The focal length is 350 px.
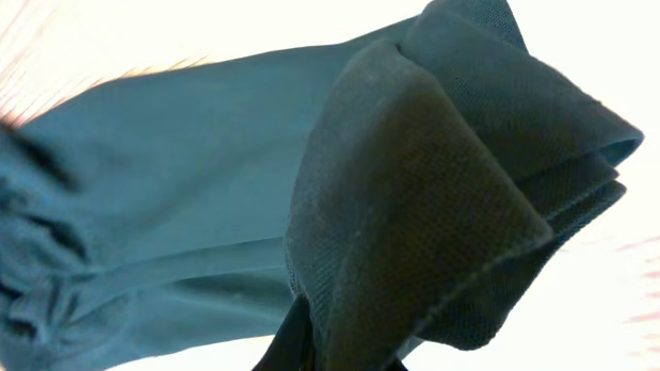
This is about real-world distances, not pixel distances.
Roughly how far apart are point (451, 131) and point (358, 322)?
0.045m

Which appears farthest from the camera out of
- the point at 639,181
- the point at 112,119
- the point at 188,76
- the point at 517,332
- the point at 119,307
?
the point at 119,307

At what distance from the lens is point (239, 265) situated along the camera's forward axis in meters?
0.234

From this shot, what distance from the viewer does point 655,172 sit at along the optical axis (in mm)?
155

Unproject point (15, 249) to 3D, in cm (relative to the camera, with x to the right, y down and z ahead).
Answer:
(-24.6, 5.0, 26.8)

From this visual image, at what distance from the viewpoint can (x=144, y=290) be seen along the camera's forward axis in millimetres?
257

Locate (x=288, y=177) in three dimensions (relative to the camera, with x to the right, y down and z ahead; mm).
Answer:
(-25, -5, 212)

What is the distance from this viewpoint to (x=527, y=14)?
0.512 ft

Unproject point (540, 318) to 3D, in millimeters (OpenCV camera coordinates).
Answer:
(113, 72, 186)

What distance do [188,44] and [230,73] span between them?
0.036 metres

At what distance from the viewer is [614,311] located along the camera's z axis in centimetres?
17.3

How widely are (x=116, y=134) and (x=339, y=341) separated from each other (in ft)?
0.812

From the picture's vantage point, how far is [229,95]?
0.699ft

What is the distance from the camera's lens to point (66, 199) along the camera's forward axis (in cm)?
25.4

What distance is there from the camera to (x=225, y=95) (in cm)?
21.4

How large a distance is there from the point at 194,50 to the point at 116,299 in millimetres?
196

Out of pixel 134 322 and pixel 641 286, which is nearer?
pixel 641 286

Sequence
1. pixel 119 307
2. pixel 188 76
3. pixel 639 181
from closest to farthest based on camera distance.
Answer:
pixel 639 181 → pixel 188 76 → pixel 119 307

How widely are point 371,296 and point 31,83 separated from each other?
33.4 centimetres

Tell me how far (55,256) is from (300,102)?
22.0 cm

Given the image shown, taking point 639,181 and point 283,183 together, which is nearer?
point 639,181

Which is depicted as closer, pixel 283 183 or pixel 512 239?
pixel 512 239

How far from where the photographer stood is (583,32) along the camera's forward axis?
0.151m
